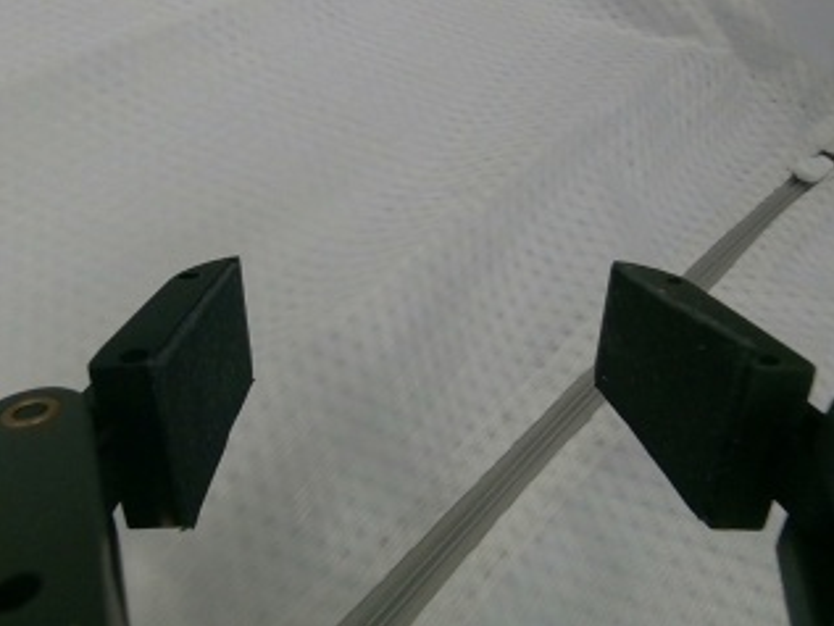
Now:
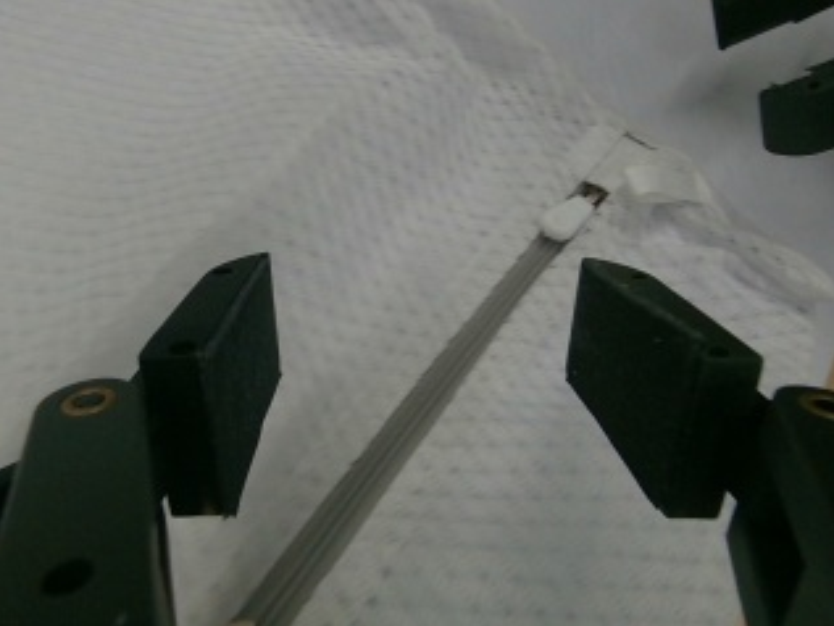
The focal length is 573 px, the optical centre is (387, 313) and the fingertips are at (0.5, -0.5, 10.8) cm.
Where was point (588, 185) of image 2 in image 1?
[826, 153]
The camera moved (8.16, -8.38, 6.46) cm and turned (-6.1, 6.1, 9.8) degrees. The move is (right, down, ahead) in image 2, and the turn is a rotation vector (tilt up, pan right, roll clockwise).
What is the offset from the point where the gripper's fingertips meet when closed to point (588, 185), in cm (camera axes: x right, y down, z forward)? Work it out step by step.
Same point in image 1: (826, 153)
Lens distortion: small
With the camera's turn undone = (826, 153) rotated by (6.1, -6.1, -9.8) degrees = (715, 33)
Parallax in y = 33 - 185 = -152 px
Pixels from centre = 33 - 313 = -280 px
Depth = (focal length * move down - pixels from centre * move ahead) / parallax = (573 * (-8.38) - (-280) * 6.46) / (-152) = (-4801.74 - (-1808.8)) / (-152) = -2992.94 / (-152) = 19.7 cm
Right of the camera = (x - centre x) * depth / focal length = (588 - 387) * 19.7 / 573 = 6.9 cm
Down from the camera = (y - centre y) * depth / focal length = (185 - 313) * 19.7 / 573 = -4.4 cm
Offset = (right, down, depth) - fingertips = (6.9, -4.4, 19.7) - (0.5, -0.5, 10.8) = (6.4, -3.9, 8.9) cm
Is that point where the fingertips would close? no
